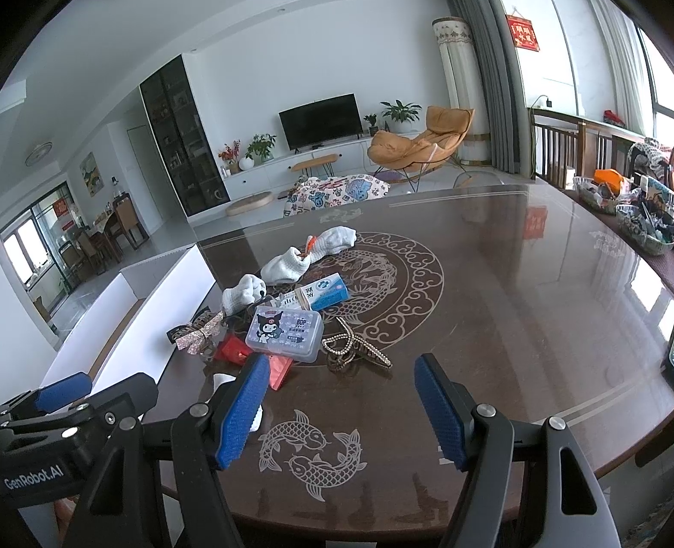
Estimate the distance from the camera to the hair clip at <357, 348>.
317 mm.

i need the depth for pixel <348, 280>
443 mm.

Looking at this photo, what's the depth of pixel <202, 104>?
2492 mm.

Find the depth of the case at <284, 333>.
316 mm.

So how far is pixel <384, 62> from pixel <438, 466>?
3295 mm.

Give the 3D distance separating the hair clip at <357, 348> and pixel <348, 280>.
150 mm.

